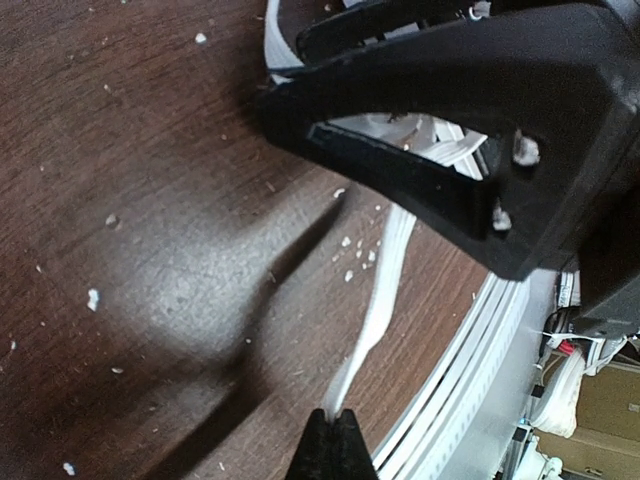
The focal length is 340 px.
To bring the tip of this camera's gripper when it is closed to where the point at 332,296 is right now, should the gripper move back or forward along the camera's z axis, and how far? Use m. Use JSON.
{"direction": "forward", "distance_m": 0.030}

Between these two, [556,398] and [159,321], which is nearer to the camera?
[159,321]

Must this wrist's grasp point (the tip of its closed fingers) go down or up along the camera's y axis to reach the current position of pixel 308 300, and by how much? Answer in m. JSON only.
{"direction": "up", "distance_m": 0.036}

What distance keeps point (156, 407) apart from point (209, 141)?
0.245 feet

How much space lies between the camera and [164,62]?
7.0 cm

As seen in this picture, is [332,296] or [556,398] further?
[556,398]

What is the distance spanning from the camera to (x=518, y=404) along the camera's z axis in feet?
1.598

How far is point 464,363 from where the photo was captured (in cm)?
23.5

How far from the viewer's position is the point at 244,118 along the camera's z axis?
0.089 metres

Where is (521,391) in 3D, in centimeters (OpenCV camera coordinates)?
(32.9, 24.1, 47.6)

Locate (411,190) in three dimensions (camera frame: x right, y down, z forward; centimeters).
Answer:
(2.0, -1.4, 7.9)

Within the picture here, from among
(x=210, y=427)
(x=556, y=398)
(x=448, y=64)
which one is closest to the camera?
(x=448, y=64)

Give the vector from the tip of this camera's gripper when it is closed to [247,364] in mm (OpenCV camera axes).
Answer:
(-27, -17, 7)

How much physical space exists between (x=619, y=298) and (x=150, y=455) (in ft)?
0.403

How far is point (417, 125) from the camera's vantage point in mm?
136

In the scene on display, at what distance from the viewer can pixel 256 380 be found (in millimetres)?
103

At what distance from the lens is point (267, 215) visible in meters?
0.099

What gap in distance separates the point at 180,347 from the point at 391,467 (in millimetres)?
167

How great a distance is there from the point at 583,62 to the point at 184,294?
0.096 m

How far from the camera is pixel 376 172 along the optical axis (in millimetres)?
80

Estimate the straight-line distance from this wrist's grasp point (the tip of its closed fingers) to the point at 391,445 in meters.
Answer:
0.109

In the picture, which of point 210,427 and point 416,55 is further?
point 210,427

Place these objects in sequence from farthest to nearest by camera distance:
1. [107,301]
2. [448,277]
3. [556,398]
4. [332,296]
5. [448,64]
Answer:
1. [556,398]
2. [448,277]
3. [332,296]
4. [107,301]
5. [448,64]

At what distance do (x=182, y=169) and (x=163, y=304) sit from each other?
1.38 inches

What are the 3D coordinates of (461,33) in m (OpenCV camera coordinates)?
(0.022, -0.036, 0.045)

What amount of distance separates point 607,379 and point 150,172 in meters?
3.141

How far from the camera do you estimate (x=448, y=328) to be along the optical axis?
203 mm
